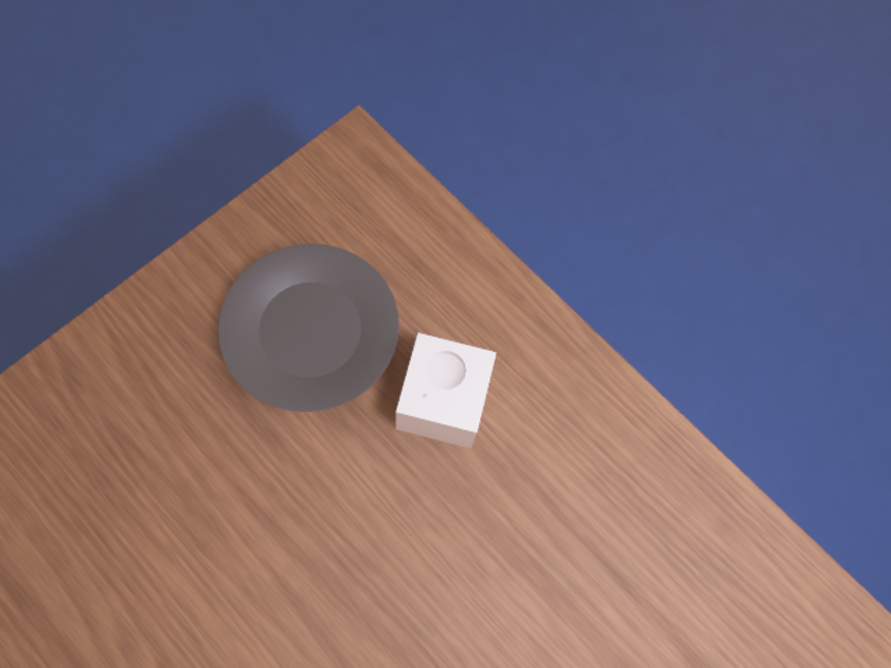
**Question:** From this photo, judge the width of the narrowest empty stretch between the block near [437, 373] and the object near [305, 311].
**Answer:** 2.5 centimeters.

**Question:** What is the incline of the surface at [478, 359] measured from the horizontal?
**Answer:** 0 deg.

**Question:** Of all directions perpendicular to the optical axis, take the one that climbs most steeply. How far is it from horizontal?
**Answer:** 20 deg.

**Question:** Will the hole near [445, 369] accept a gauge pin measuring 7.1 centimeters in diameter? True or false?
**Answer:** False.

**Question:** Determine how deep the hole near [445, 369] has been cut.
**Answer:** 1.2 centimeters.

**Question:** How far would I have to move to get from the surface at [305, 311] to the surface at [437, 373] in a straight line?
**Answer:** 19.5 centimeters.

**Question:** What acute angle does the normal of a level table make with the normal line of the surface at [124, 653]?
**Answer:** 0 deg.

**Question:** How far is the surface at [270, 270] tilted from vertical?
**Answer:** 74 deg.

